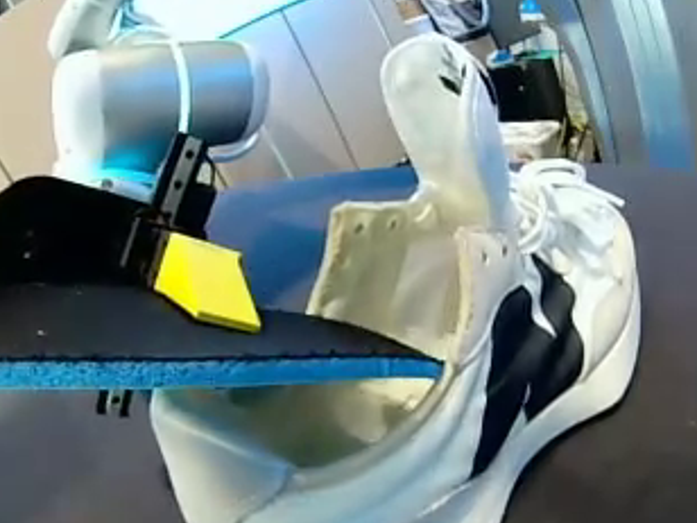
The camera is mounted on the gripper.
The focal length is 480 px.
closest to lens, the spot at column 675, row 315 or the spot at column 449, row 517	The spot at column 449, row 517
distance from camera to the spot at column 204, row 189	215 mm
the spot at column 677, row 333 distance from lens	219 mm
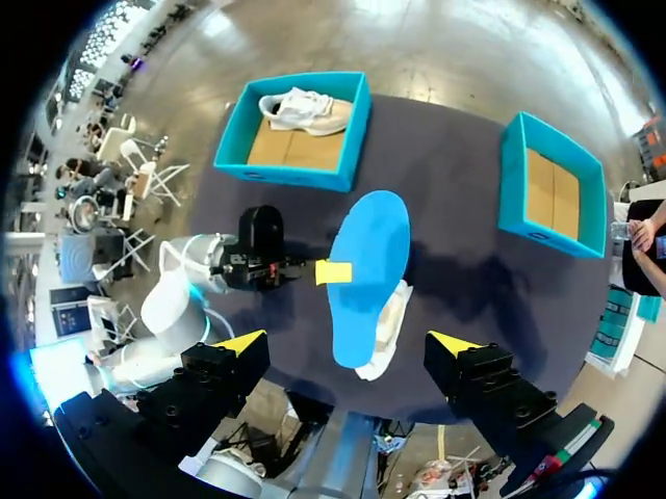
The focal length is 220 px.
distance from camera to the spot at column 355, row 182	555 mm
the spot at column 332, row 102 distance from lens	470 mm
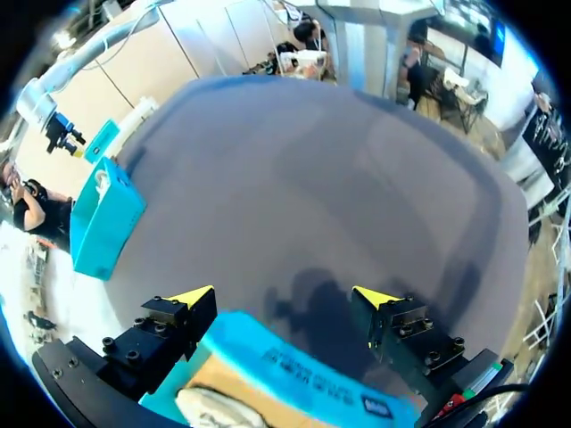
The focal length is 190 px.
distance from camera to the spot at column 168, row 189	437 mm
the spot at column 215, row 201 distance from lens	382 mm
